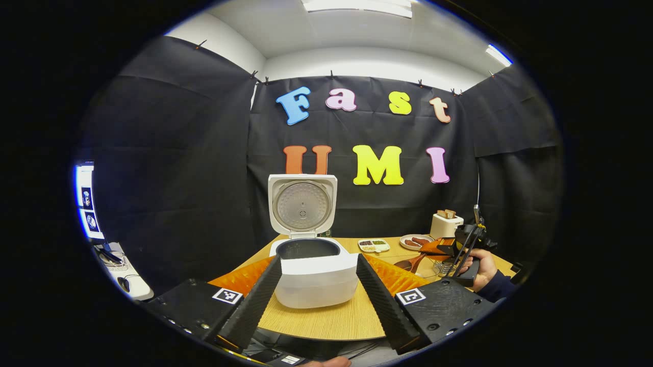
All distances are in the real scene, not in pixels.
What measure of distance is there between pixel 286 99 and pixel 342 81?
43.9 centimetres

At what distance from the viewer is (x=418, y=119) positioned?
3.024 ft

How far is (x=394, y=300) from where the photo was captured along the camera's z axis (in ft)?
0.206

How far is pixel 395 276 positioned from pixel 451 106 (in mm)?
1445

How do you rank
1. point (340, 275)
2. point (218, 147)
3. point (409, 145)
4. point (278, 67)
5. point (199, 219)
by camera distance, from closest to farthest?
point (340, 275), point (199, 219), point (218, 147), point (409, 145), point (278, 67)

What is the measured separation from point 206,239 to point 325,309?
704mm

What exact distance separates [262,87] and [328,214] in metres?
1.175

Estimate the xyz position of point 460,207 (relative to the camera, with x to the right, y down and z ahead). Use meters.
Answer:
(0.941, 0.165, 0.835)

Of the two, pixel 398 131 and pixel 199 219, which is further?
pixel 398 131

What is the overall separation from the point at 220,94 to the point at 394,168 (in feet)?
3.957

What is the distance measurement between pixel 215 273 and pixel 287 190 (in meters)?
0.752

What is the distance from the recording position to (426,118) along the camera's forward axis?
0.905 meters

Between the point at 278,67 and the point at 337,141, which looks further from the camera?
the point at 278,67

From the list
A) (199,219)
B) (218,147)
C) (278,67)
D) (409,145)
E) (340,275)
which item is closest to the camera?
(340,275)

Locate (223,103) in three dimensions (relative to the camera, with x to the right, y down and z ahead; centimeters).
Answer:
(-60.7, -56.4, 70.7)

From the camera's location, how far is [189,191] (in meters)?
0.572

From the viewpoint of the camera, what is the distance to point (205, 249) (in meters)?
0.615

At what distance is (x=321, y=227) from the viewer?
0.567 m

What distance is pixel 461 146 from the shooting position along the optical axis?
0.838m

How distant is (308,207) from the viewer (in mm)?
542

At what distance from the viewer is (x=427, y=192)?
935 mm

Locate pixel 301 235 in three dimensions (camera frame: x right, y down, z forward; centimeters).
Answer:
(-8.5, 19.8, 54.8)

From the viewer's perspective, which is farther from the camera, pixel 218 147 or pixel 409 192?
pixel 409 192
